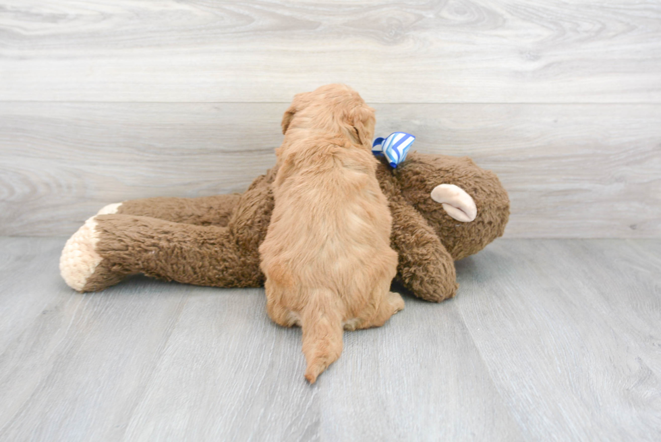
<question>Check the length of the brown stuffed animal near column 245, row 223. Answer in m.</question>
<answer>0.547 m.</answer>
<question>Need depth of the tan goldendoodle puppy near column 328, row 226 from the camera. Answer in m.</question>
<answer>0.741 m.</answer>
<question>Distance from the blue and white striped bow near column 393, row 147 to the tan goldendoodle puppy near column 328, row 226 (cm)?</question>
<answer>17.3 cm.</answer>
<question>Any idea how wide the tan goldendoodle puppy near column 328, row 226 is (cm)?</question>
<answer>12.9 cm.</answer>
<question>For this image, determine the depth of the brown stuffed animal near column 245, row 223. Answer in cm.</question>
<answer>85.4 cm.</answer>
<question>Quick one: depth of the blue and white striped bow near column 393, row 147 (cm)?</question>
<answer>86.2 cm.</answer>
